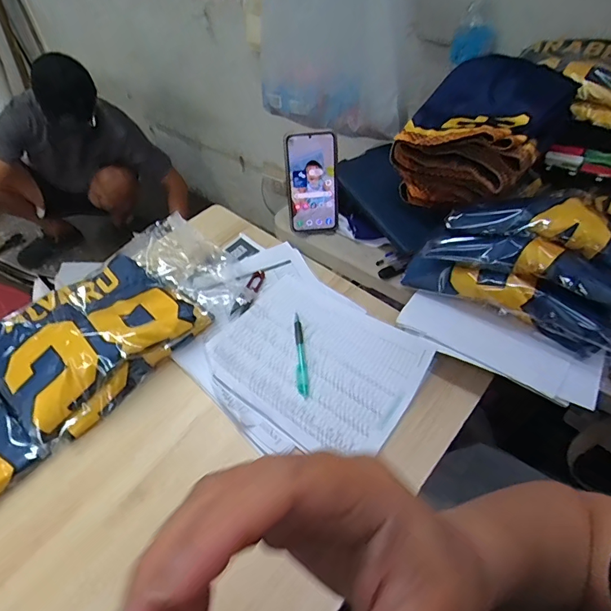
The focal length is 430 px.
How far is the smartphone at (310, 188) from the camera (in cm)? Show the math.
Opposite edges: (312, 131), (312, 233)
Physical size parallel to the image plane ≈ 16.5 cm
Size in pixels = 233 − 131 = 102 px
Distance = focal length × physical size ÷ size in pixels = 430 × 16.5 ÷ 102 = 69.6 cm
